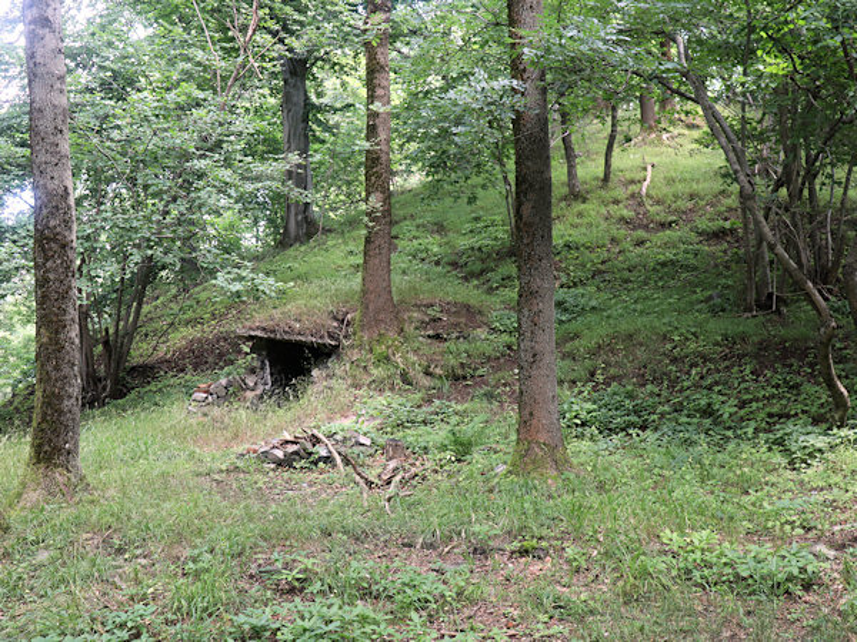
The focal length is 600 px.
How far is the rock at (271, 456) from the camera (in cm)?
696.9
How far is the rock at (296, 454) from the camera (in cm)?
706.2
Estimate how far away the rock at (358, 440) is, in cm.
742.6
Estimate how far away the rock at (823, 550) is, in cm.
392.6
